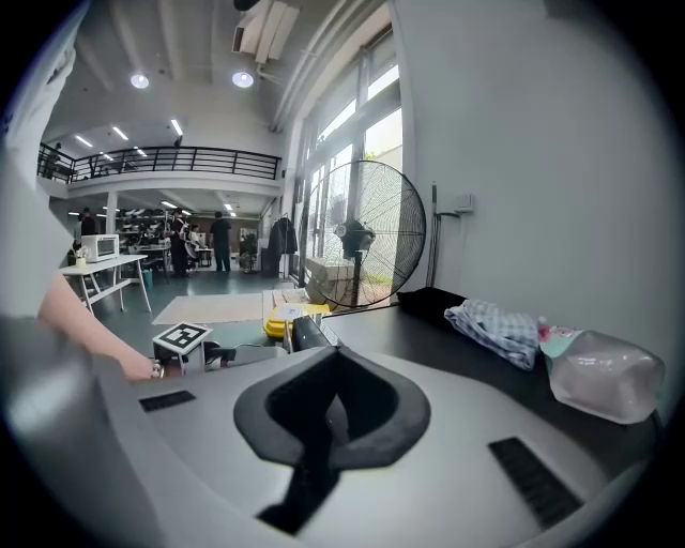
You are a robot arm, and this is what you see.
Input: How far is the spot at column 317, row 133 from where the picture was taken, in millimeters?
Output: 3191 millimeters
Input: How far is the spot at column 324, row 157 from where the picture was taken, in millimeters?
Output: 2607 millimeters
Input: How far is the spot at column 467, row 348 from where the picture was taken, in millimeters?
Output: 213 millimeters
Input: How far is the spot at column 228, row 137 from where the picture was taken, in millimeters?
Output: 3868 millimeters
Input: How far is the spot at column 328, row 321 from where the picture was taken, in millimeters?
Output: 301 millimeters
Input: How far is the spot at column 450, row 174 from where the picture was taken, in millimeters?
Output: 641 millimeters
